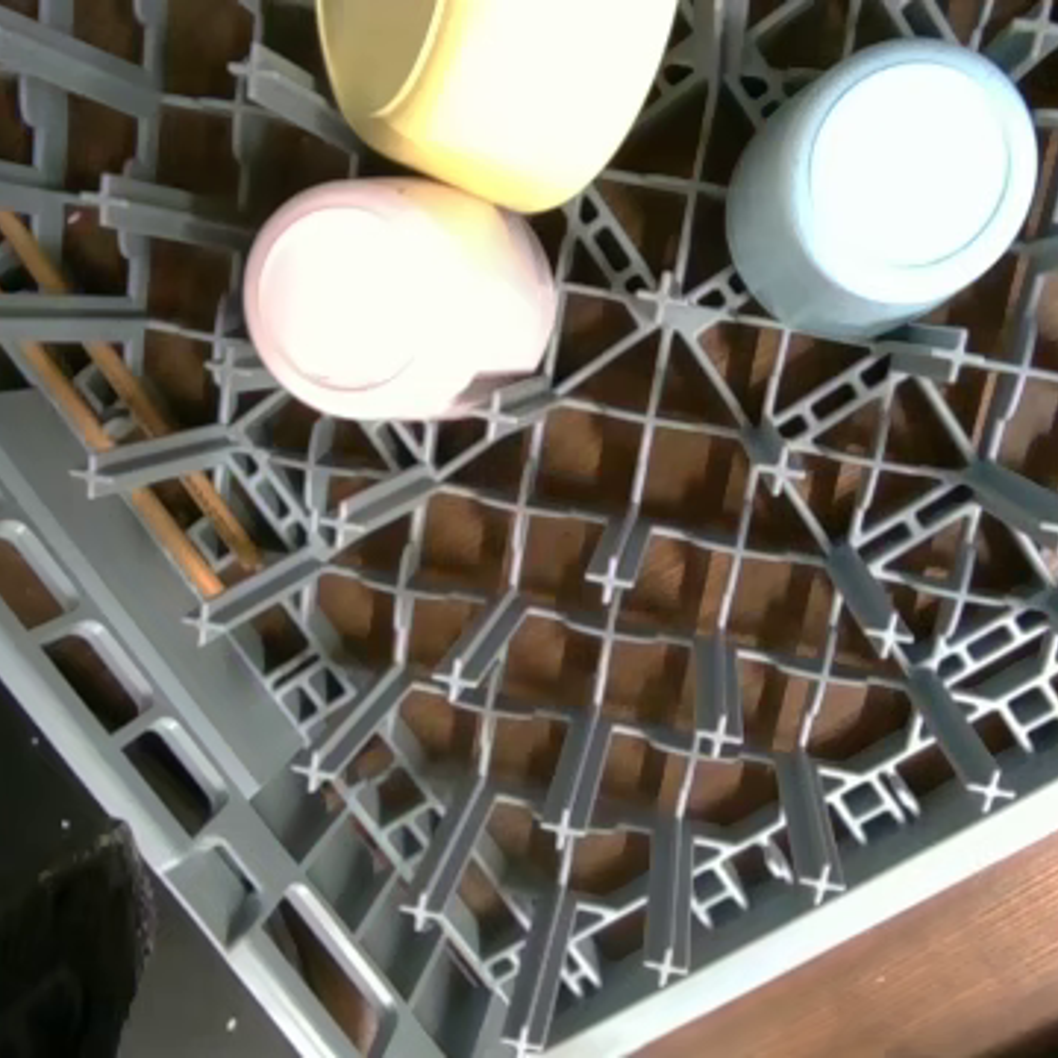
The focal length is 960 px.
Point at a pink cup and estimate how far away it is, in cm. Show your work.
Location: (398, 274)
Opposite edges: (399, 180), (399, 418)
Size in the image = 418 - 180 = 238 px
Physical size ≈ 5.8 cm
Depth = focal length * physical size / size in the image = 960 * 5.8 / 238 = 23.4 cm
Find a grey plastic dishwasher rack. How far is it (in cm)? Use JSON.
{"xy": [292, 836], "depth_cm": 33.1}
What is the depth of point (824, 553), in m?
0.330
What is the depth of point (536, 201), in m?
0.256
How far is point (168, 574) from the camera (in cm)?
34.9
